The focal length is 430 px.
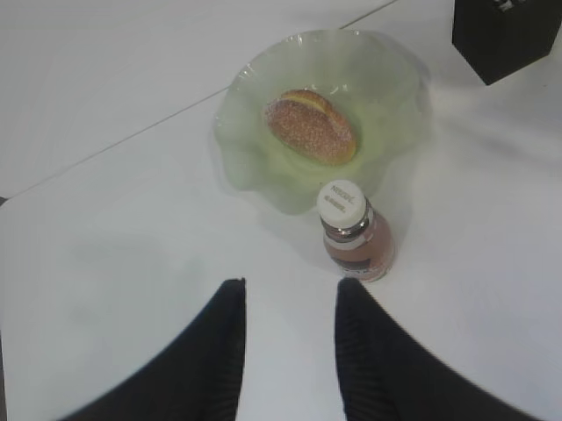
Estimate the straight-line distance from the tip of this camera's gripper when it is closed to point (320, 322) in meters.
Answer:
0.319

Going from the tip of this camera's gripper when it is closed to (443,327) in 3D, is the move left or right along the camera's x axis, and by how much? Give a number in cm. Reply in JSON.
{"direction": "right", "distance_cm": 14.3}

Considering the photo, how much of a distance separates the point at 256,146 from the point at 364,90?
0.137 metres

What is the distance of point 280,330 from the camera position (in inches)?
17.04

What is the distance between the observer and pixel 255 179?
457 millimetres

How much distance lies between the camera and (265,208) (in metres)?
0.487

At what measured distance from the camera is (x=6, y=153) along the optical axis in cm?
64.5

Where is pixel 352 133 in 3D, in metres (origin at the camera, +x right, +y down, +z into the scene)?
(0.075, -0.066, 0.455)

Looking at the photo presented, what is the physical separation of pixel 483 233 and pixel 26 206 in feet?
1.871

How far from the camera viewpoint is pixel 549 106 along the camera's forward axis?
1.426 feet

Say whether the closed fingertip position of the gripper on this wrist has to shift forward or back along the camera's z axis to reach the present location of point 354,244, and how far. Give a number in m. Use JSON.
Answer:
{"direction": "forward", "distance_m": 0.208}

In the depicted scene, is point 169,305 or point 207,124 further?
point 207,124

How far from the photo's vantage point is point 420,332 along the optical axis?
395 mm

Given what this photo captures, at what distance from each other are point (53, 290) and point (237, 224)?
247 millimetres

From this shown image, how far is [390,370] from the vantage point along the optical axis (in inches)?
2.97

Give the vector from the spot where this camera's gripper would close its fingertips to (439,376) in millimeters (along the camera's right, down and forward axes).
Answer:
(25, -1, -46)

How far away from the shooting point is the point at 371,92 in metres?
0.482

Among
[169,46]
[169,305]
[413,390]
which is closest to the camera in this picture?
[413,390]

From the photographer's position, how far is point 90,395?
46.9cm

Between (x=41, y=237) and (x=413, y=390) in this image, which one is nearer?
(x=413, y=390)

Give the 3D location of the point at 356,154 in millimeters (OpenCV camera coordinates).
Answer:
(83, -46, 474)

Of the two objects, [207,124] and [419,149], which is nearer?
[419,149]

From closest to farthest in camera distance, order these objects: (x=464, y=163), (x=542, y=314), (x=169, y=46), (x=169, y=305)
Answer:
(x=542, y=314)
(x=464, y=163)
(x=169, y=305)
(x=169, y=46)

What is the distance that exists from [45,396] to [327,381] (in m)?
0.321

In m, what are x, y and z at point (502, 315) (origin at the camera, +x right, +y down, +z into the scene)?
(0.193, 0.104, 0.381)

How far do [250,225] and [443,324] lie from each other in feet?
0.716

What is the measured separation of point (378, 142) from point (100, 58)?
0.448 meters
